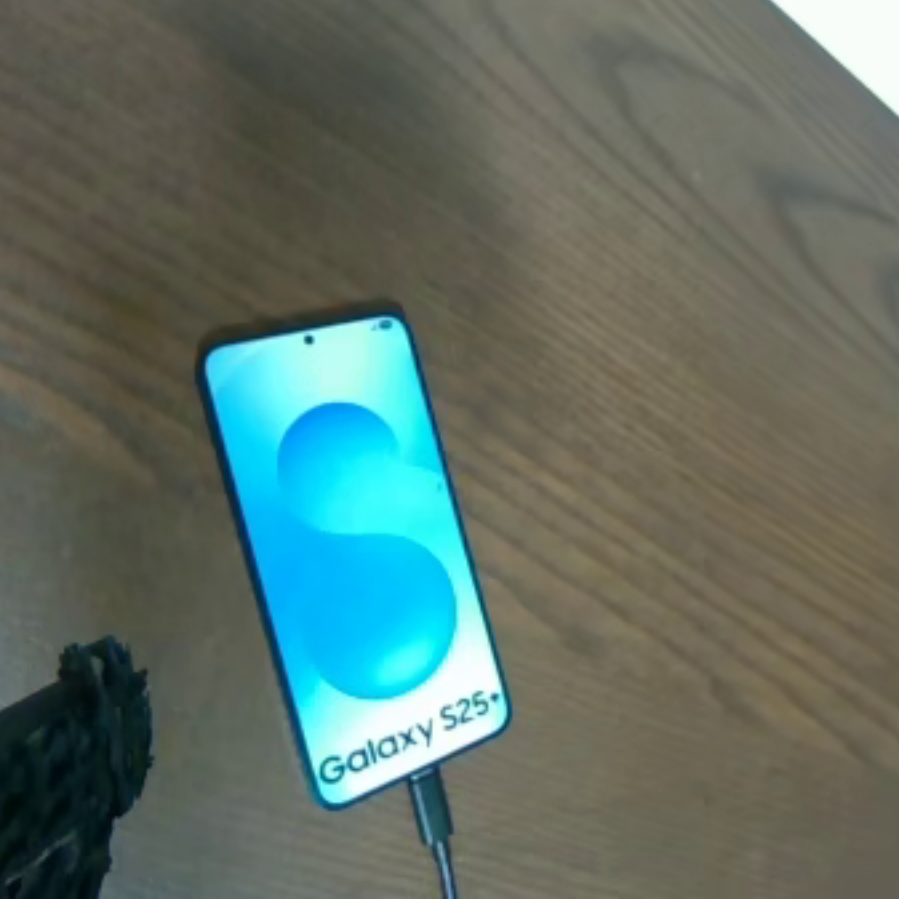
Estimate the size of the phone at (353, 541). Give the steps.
Real size: about 15.8 cm
Edge pixels: (294, 321), (416, 771)
Size in the image = sqrt((416 - 294)^2 + (771 - 321)^2) = 466 px
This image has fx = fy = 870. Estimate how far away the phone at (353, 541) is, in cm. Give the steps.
Distance = focal length * real size / size in the image = 870 * 15.8 / 466 = 29.5 cm
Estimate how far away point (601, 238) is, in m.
0.376
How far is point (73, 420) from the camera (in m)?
0.262
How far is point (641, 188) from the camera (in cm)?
39.1
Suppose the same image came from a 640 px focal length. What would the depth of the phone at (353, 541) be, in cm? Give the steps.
Distance = focal length * real size / size in the image = 640 * 15.8 / 466 = 21.7 cm
